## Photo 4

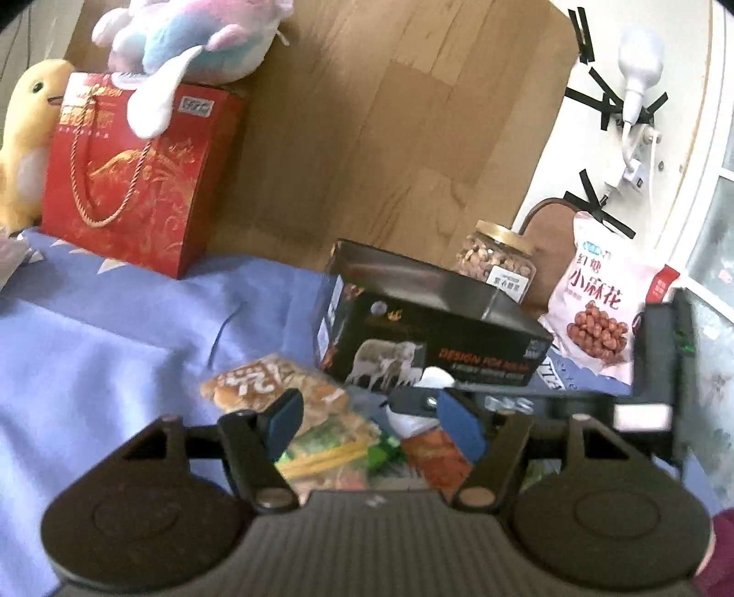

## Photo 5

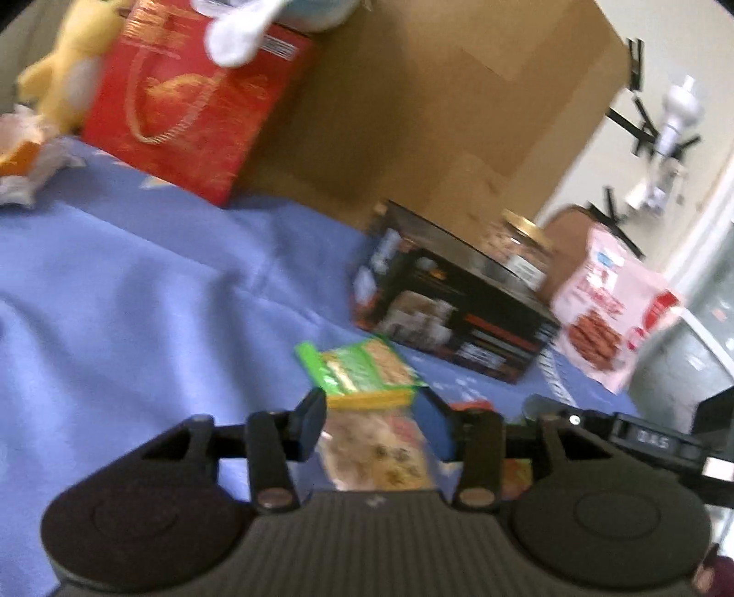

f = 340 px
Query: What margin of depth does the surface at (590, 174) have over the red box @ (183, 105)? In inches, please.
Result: 8.4 inches
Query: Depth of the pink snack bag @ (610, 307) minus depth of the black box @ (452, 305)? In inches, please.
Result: 8.0 inches
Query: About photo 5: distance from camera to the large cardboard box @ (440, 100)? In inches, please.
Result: 15.0 inches
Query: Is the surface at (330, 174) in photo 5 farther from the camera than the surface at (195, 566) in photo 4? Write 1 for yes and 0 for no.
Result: 1
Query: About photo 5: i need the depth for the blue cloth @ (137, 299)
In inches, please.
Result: 6.6 inches
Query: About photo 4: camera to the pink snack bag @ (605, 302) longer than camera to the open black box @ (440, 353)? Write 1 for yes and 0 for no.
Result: 1
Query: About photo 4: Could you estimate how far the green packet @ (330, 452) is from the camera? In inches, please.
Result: 6.7 inches
